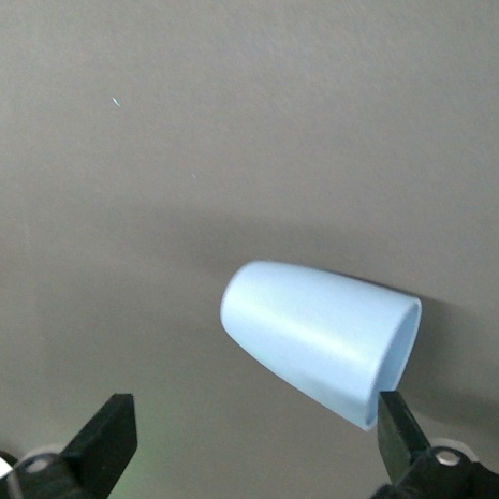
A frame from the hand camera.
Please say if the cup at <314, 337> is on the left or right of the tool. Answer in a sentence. With respect to the fingers, the cup at <314, 337> is located on the right.
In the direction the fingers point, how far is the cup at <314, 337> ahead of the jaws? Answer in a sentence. Ignoring sideways offset, the cup at <314, 337> is ahead of the fingertips along the gripper's pointing direction by 51 mm.
